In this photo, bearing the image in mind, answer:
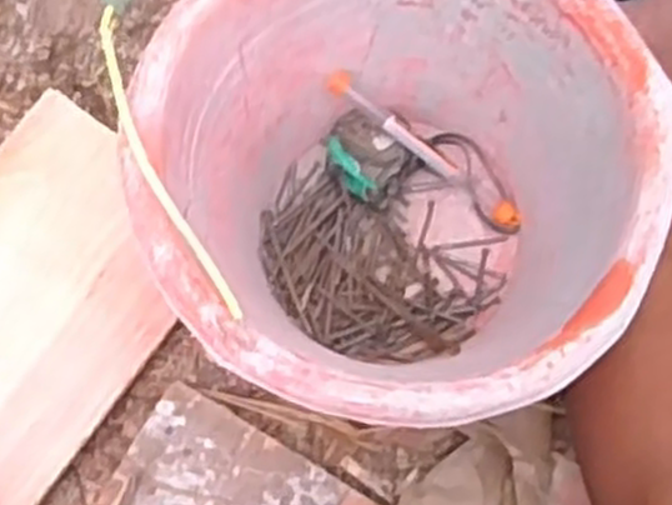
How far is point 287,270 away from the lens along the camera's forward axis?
69.9cm

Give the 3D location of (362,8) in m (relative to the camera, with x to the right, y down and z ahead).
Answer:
(0.016, -0.155, 0.631)

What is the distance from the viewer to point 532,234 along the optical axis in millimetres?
683

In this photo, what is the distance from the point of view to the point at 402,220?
0.724m

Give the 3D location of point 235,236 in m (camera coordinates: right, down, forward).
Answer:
(-0.071, -0.010, 0.672)

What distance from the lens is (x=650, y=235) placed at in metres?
0.513

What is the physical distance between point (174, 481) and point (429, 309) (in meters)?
0.217

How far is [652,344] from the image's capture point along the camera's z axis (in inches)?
22.65

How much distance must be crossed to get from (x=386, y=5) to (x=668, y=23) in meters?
0.221

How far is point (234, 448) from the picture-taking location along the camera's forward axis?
25.91 inches

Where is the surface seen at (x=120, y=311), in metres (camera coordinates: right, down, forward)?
(-0.152, 0.042, 0.671)

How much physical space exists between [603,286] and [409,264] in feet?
0.716

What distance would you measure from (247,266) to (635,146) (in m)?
0.274

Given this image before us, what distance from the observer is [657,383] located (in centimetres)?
55.7

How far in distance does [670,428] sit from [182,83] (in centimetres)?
33.7

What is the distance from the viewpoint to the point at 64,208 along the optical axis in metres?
0.691

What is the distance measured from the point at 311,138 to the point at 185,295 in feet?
0.840

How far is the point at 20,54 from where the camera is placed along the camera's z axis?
2.537 feet
